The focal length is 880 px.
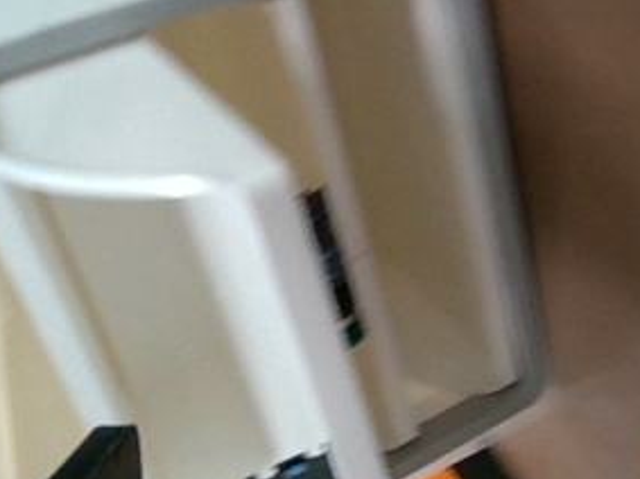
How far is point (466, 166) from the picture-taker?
429mm

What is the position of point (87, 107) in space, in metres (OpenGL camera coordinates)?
(-0.076, 0.045, -0.302)

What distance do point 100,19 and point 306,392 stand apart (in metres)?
0.159

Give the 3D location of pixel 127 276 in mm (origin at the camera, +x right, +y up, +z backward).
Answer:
(-79, -15, -387)

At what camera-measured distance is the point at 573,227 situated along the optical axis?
1.307 feet

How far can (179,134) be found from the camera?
0.271 m

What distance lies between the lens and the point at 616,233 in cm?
36.4

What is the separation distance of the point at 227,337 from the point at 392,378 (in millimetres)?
92

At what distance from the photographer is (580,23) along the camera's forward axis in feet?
1.085

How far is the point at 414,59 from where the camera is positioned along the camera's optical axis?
0.423 meters

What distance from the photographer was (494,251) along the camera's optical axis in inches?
17.74

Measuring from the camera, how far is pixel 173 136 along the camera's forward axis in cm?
27.0

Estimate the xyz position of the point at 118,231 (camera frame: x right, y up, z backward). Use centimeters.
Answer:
(-8.1, 0.4, -37.7)

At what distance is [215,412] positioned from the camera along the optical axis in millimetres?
430

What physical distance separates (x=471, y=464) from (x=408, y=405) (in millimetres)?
189

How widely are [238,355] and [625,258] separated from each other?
18.1 cm

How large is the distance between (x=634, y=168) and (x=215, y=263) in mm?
183

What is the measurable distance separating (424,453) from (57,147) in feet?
0.912
